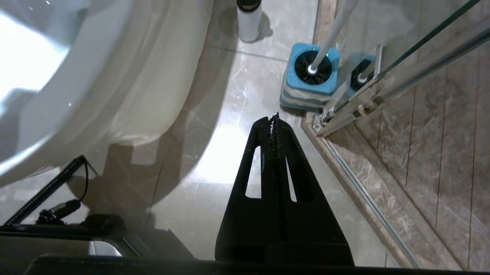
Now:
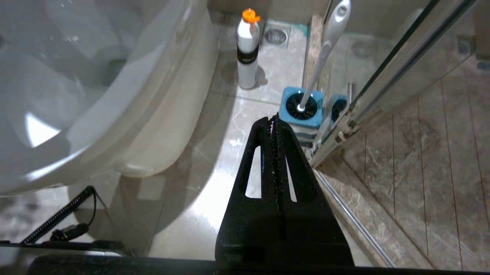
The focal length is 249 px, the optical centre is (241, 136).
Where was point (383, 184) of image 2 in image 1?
[397, 153]
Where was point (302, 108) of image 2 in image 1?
[314, 70]
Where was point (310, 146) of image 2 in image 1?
[319, 111]
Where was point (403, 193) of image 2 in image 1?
[418, 164]
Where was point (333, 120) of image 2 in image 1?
[351, 88]
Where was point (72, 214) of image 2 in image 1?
[65, 185]
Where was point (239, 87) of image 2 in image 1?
[239, 39]
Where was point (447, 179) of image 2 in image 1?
[469, 148]
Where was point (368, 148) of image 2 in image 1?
[384, 113]
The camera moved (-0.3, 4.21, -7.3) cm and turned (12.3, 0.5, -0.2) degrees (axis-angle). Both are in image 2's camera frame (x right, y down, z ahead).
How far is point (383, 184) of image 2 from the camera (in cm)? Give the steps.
In image 1: (397, 153)
Lens distortion: small
Without the rotation = (397, 153) rotated by (-12.3, -0.5, 0.2) degrees = (400, 209)
Shift in y = 209 − 184 = 25 px
Pixels from centre = 209 − 136 = 73 px
Depth = (focal length × move down − pixels from centre × move ahead) ÷ shift = (249 × 4.21 − 73 × (-7.3)) ÷ 25 = (1048.29 − (-532.9)) ÷ 25 = 1581.19 ÷ 25 = 63.2 cm
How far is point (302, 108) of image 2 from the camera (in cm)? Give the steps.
In image 1: (314, 70)
Lens distortion: small
Without the rotation = (314, 70) rotated by (-12.3, -0.5, 0.2) degrees = (309, 125)
Shift in y = 125 − 108 = 17 px
Pixels from centre = 125 − 136 = -11 px
Depth = (focal length × move down − pixels from centre × move ahead) ÷ shift = (249 × 4.21 − (-11) × (-7.3)) ÷ 17 = (1048.29 − 80.3) ÷ 17 = 967.99 ÷ 17 = 56.9 cm
